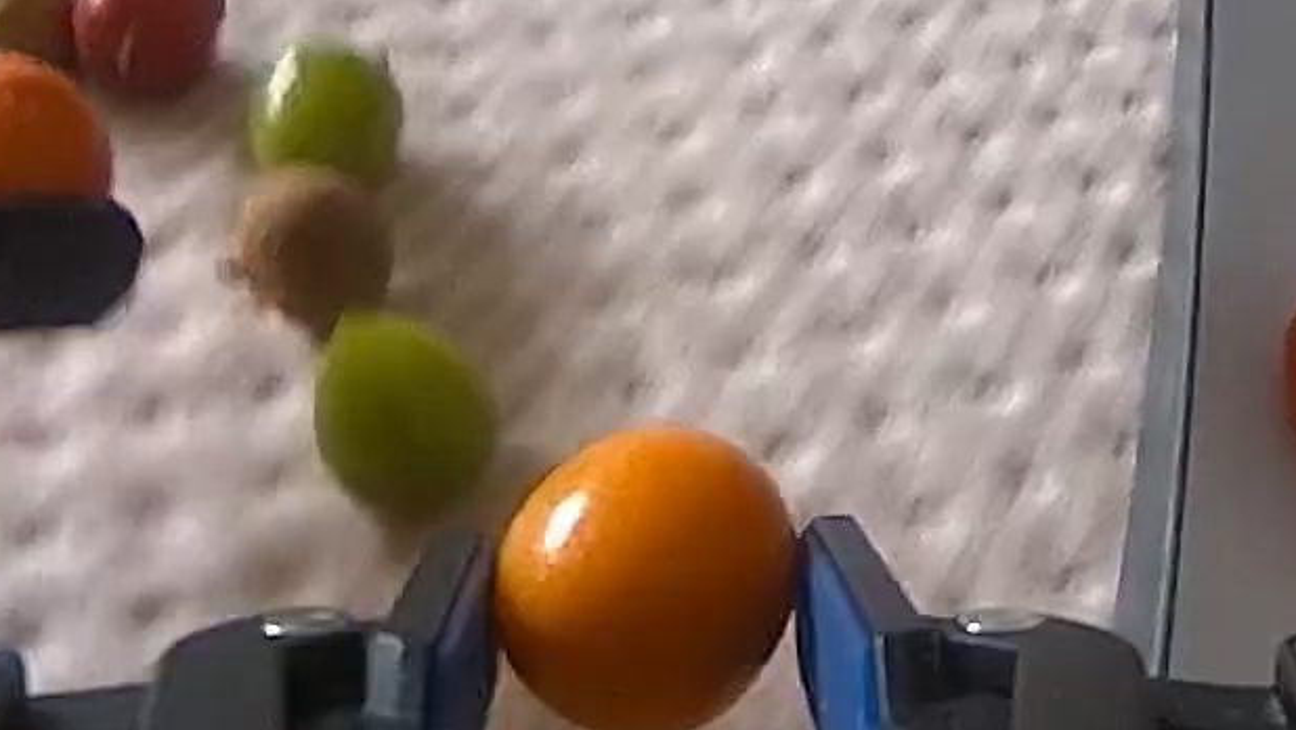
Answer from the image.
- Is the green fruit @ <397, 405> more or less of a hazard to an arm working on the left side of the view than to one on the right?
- More.
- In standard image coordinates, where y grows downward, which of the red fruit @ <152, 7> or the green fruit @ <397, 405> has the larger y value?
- The green fruit.
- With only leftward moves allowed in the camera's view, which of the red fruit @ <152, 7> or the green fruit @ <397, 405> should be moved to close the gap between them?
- The green fruit.
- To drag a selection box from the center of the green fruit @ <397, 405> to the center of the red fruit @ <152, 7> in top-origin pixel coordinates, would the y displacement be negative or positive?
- Negative.
